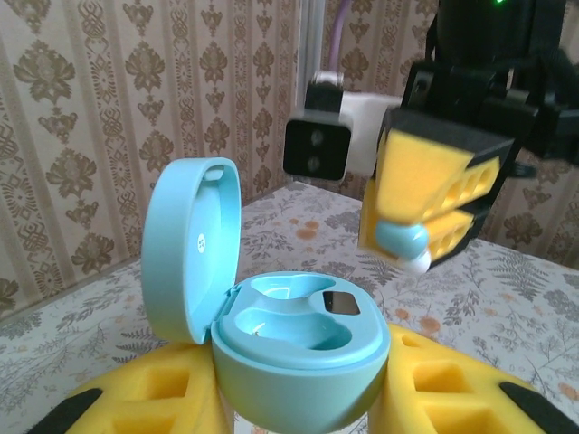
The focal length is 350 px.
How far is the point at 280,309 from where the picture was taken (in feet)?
0.27

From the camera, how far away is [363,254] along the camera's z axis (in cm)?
64.0

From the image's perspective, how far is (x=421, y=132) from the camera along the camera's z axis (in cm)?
15.0

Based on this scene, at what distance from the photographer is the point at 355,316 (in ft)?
0.26

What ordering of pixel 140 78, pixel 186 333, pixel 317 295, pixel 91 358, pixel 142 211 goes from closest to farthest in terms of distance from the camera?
pixel 186 333
pixel 317 295
pixel 91 358
pixel 140 78
pixel 142 211

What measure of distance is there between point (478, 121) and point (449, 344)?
0.38 meters

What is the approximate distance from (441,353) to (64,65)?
55.2 centimetres

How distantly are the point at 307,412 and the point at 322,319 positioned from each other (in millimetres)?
20

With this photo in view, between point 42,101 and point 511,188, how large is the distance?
803 mm

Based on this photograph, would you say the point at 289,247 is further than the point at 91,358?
Yes

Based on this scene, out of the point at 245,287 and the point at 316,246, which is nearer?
the point at 245,287

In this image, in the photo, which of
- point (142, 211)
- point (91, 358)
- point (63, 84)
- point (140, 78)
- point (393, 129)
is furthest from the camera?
point (142, 211)

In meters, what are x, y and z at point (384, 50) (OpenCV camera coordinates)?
(0.197, -0.358, 0.748)

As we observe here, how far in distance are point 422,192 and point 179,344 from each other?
102 millimetres

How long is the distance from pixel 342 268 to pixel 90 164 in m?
0.43

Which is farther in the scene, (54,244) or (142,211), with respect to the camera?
(142,211)

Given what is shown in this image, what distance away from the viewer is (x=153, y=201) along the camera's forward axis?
0.06 meters

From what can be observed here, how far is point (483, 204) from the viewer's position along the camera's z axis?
18.3 cm

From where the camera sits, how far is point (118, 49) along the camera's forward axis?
1.642 feet

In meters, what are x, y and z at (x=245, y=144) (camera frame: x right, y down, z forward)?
(-0.105, -0.163, 0.785)

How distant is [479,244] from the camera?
27.21 inches

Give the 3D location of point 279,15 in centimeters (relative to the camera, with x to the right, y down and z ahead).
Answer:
(-2.9, -42.9, 74.3)

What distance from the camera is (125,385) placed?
6.2 cm
